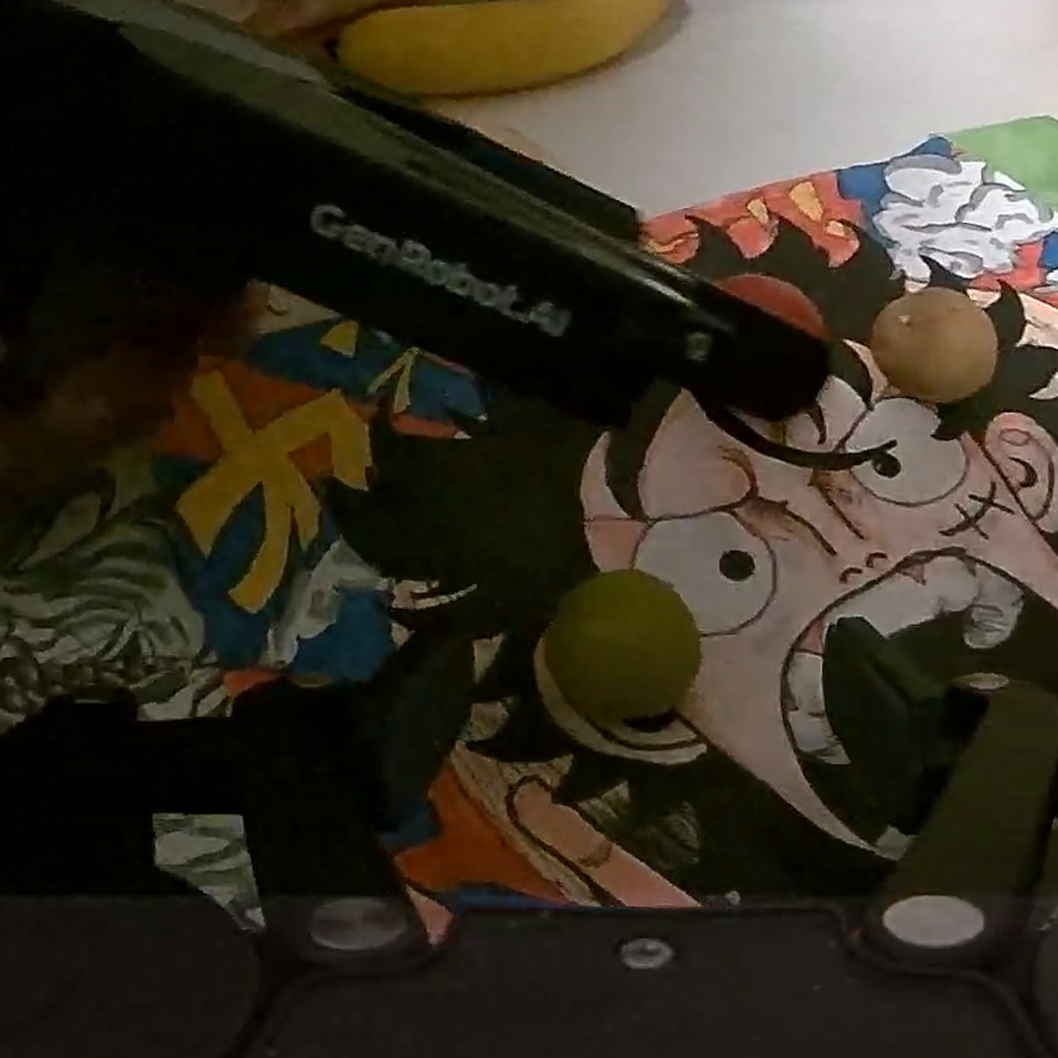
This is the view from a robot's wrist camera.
Compared to the green fruit located at (623, 644), is the banana down or up on screen? up
To end up at the green fruit located at (623, 644), does the banana have to move farther from the camera or closer to it? closer
To bring the green fruit located at (623, 644) to the banana, should the robot move it toward the left or the right side of the image? left
Hey, quick question: would the green fruit located at (623, 644) be narrow enough for the gripper if the fingers open to 1 cm? No
